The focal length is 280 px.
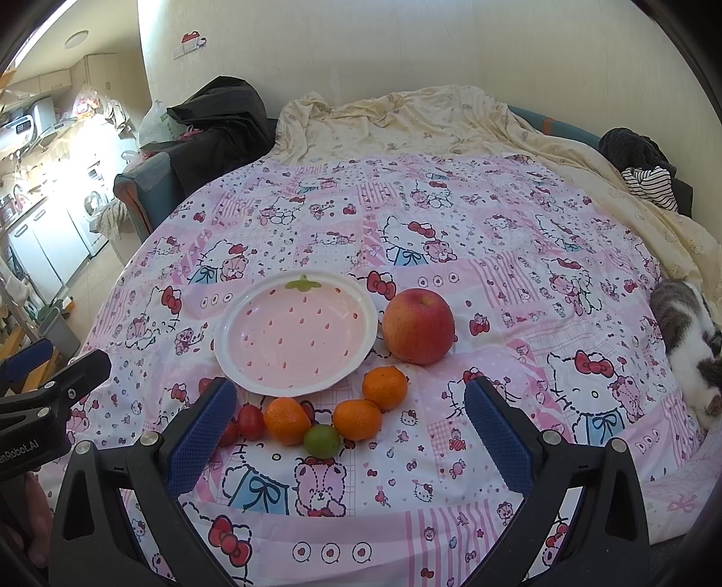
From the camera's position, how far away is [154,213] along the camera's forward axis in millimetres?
515

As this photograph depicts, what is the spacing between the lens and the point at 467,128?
1048mm

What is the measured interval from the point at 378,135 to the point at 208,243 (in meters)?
0.969

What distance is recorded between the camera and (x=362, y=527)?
0.157 m

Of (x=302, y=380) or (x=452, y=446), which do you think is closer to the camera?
(x=452, y=446)

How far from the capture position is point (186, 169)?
0.631 meters

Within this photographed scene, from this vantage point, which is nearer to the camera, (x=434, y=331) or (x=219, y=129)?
(x=434, y=331)

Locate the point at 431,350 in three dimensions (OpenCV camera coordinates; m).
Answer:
(0.084, 0.052, 0.275)

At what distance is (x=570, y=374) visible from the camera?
22.9 cm

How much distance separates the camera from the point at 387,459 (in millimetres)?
208

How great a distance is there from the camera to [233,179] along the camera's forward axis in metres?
0.641

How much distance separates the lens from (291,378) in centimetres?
29.6

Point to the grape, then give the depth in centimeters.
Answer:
(321, 440), 21.2 centimeters

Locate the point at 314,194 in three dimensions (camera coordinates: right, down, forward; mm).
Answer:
(-82, -245, 609)

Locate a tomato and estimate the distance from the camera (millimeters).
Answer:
[251,422], 238 millimeters

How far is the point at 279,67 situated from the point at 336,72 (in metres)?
0.327

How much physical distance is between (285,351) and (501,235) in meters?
0.399

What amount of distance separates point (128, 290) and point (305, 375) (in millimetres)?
370

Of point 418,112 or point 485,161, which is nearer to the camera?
point 485,161

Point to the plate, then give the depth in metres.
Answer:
[296,332], 0.348 metres
